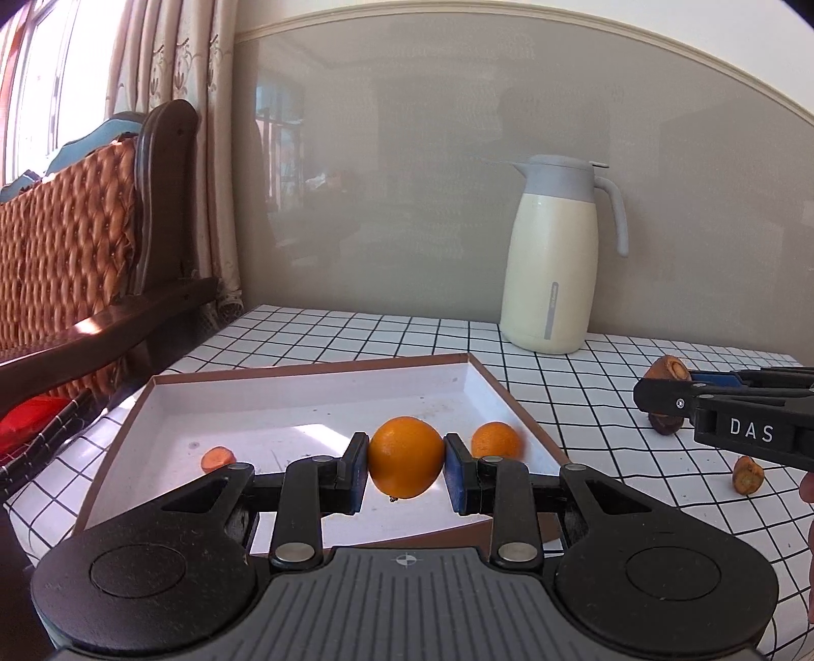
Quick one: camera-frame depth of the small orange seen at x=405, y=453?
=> 13.4 centimeters
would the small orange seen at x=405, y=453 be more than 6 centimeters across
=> nope
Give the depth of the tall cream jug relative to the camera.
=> 46.9 centimeters
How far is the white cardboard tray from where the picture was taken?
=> 35.0 centimeters
